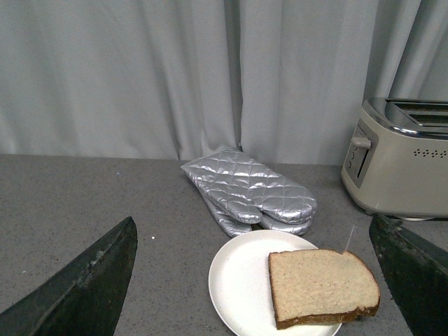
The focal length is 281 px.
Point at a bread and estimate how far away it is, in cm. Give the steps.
Position in the image: (322, 285)
Edge pixels: (271, 292), (375, 279)
Apparent span = sqrt((375 - 271)**2 + (292 - 279)**2) = 105 px
Actual span ~ 13.8 cm
Distance = focal length * actual span / apparent span = 281 * 13.8 / 105 = 36.9 cm
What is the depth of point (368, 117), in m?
0.488
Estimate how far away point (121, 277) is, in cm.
8.5
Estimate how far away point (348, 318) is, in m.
0.341
